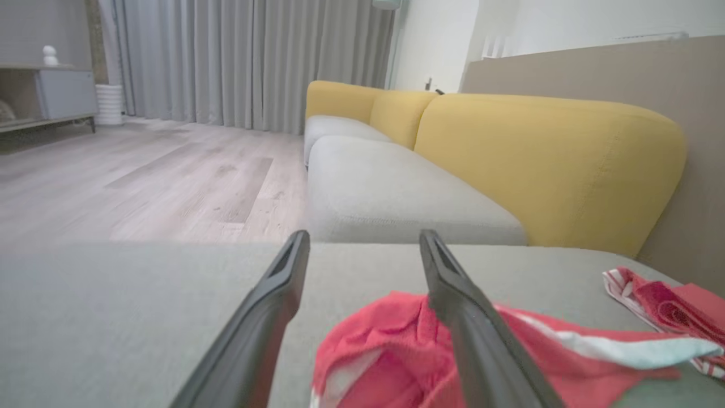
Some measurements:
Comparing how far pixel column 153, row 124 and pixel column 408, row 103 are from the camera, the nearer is pixel column 408, row 103.
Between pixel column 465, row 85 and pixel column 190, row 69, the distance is 2.92 m.
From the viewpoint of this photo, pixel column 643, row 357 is 0.23 m away.
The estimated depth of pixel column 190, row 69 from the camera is 2.95 m.
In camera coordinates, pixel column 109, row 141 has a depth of 1.97 m.
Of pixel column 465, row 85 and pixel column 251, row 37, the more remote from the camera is pixel column 251, row 37.
